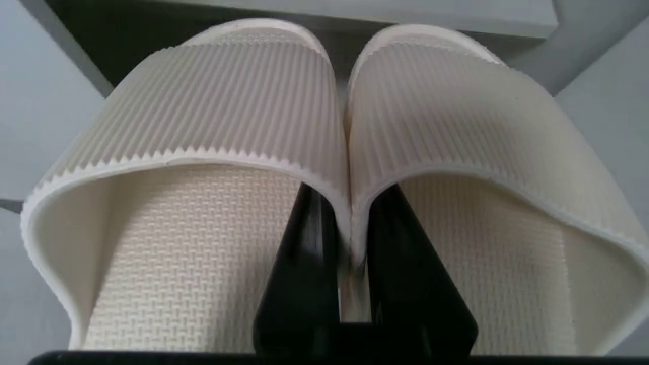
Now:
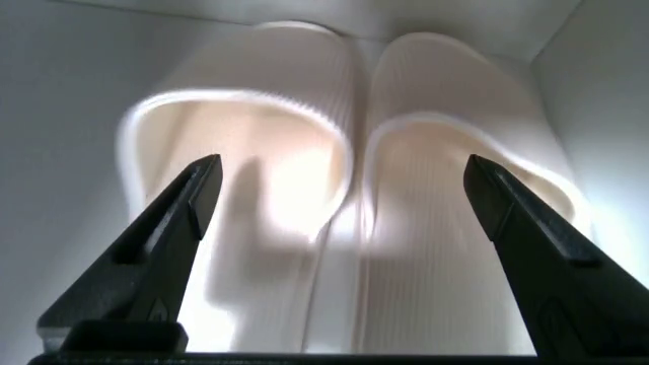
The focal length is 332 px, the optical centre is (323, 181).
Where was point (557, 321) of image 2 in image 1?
on the gripper
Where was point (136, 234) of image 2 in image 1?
on the gripper
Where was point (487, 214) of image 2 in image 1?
on the gripper
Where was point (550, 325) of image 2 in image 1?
on the gripper
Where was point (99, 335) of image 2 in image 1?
on the gripper
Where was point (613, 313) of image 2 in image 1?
on the gripper
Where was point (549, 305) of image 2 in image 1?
on the gripper
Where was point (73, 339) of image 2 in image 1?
on the gripper
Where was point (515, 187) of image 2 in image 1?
on the gripper
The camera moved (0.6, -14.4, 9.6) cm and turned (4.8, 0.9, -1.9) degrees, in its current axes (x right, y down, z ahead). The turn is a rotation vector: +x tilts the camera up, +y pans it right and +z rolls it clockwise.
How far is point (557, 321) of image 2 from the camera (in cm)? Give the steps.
Same point in image 1: it moves with the camera, so can't triangulate
Depth by eye ≈ 8.0 cm
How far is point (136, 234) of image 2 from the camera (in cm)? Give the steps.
Same point in image 1: it moves with the camera, so can't triangulate
Depth by eye ≈ 7.9 cm
